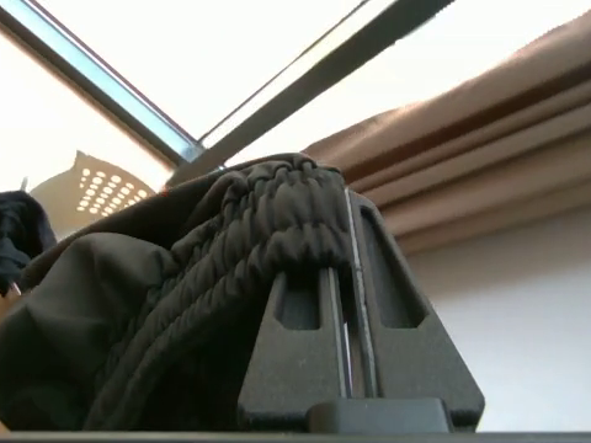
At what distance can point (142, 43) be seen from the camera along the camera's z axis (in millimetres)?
1321

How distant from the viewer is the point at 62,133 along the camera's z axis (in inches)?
44.98

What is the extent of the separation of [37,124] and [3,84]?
129 millimetres

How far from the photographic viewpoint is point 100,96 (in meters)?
1.241

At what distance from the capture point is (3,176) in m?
1.026

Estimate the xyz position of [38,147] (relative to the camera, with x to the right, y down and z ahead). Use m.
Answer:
(-0.701, -0.203, 1.094)

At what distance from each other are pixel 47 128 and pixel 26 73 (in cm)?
16.7

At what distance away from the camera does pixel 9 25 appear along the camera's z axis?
1133mm

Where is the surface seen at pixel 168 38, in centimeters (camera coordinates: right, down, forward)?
(-41.8, -60.0, 131.0)

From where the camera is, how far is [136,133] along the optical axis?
1.290 metres

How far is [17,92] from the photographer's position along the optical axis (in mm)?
1095

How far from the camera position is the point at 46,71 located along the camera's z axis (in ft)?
3.790

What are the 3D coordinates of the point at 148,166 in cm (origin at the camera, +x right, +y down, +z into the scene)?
(-47.1, -17.5, 128.5)

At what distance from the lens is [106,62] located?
1.299 metres
